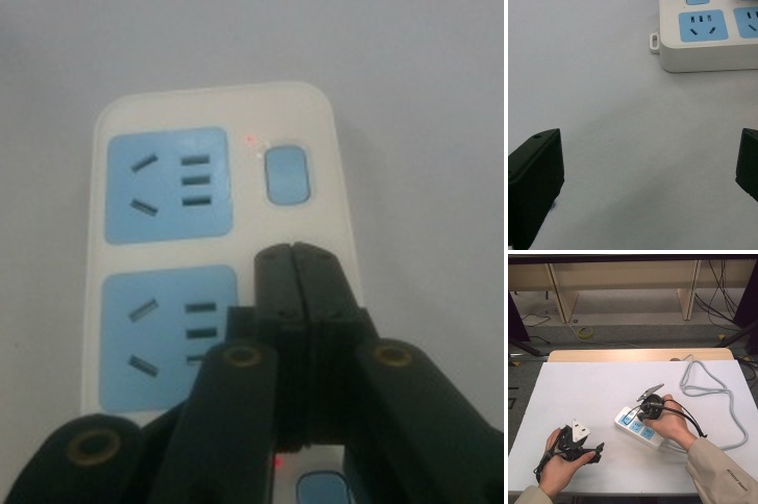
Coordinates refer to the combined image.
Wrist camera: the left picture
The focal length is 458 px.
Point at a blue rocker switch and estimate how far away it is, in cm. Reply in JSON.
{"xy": [286, 173], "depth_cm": 12.6}
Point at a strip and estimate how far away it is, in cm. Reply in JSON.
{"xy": [125, 110], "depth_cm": 13.5}
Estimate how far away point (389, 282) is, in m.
0.145
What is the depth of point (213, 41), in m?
0.178
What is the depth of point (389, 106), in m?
0.166
